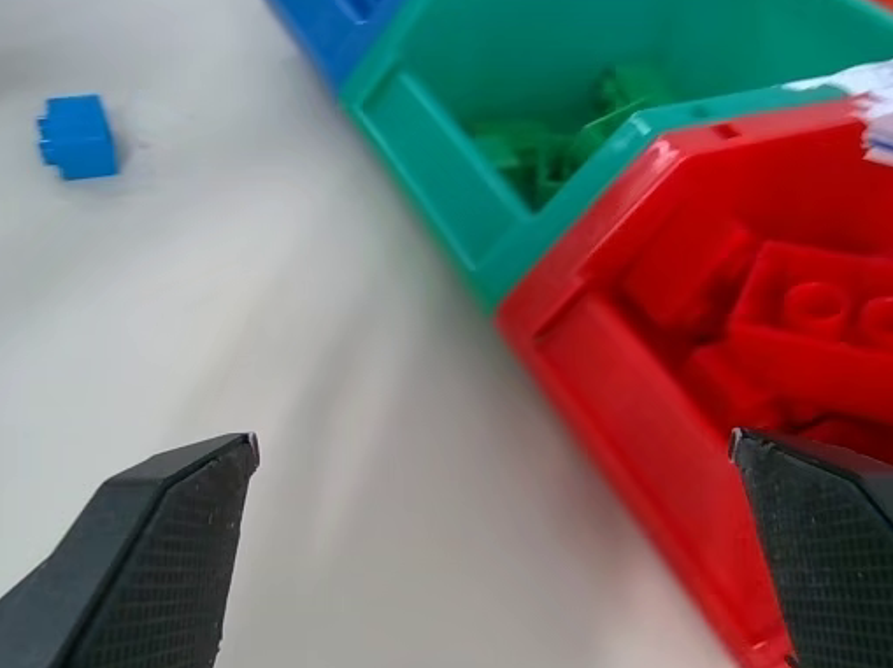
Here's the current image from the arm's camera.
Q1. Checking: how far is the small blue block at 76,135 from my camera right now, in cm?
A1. about 24.9 centimetres

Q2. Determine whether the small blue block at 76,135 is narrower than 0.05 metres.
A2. yes

